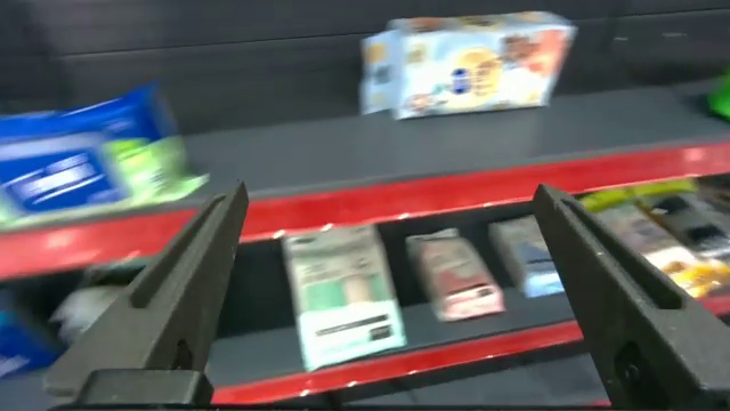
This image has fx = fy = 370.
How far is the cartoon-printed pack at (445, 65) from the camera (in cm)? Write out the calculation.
Physical size ≈ 23.8 cm
Edge pixels: (364, 70), (563, 59)
Size in pixels = sqrt((563 - 364)^2 + (70 - 59)^2) = 199 px
Depth = focal length * physical size / size in pixels = 370 * 23.8 / 199 = 44.3 cm
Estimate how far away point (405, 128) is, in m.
0.453
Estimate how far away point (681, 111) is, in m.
0.468
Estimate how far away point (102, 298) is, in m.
0.524
